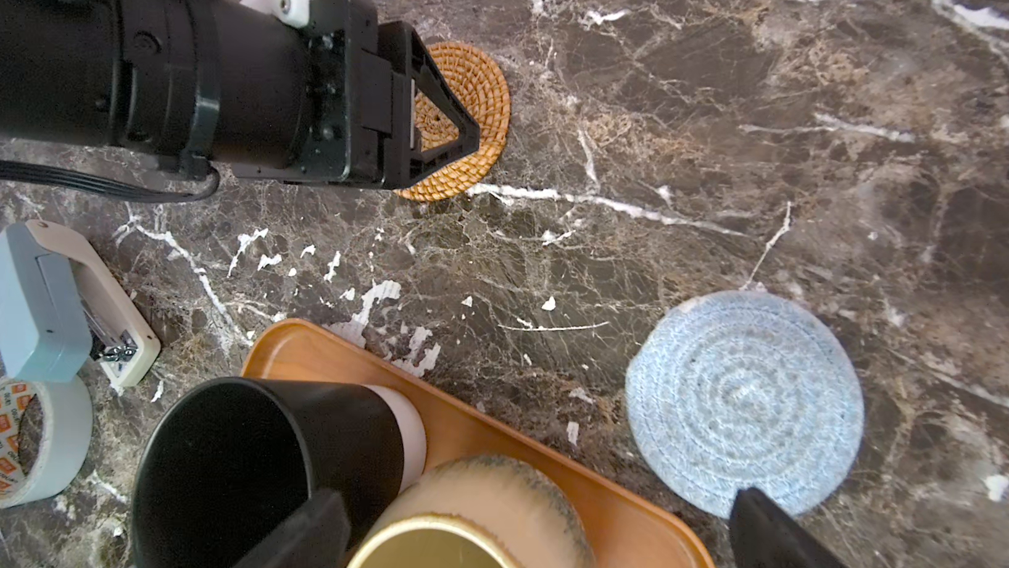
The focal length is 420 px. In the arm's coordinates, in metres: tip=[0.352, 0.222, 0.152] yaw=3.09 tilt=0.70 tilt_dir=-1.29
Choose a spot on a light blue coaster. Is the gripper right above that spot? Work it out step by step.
Light blue coaster: at (743, 402)
Spot straight below the gripper: (598, 424)
Offset right in the picture ≈ 0.072 m
Offset up in the picture ≈ 0.013 m
Picture right, in the arm's axes = (cos(yaw), sin(yaw)) = (cos(3.09), sin(3.09)) = (-0.999, 0.052)
Picture up, in the arm's axes = (-sin(yaw), cos(yaw)) = (-0.052, -0.999)
Move = offset right · picture right + offset up · picture up = 0.072 · (-0.999, 0.052) + 0.013 · (-0.052, -0.999) = (-0.073, -0.009) m
Target = tip + move = (0.352, 0.222) + (-0.073, -0.009) = (0.279, 0.213) m
Length of the move = √((-0.073)² + (-0.009)²) = 0.074 m
Lined up (within 0.02 m)? 0.074 ≥ 0.02, so no
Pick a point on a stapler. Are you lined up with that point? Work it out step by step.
Stapler: at (55, 316)
Spot straight below the gripper: (598, 424)
Offset right in the picture ≈ -0.351 m
Offset up in the picture ≈ 0.060 m
Picture right, in the arm's axes = (cos(yaw), sin(yaw)) = (cos(3.09), sin(3.09)) = (-0.999, 0.052)
Picture up, in the arm's axes = (-sin(yaw), cos(yaw)) = (-0.052, -0.999)
Move = offset right · picture right + offset up · picture up = -0.351 · (-0.999, 0.052) + 0.060 · (-0.052, -0.999) = (0.348, -0.078) m
Target = tip + move = (0.352, 0.222) + (0.348, -0.078) = (0.700, 0.144) m
Length of the move = √(0.348² + (-0.078)²) = 0.357 m
Lined up (within 0.02 m)? 0.357 ≥ 0.02, so no
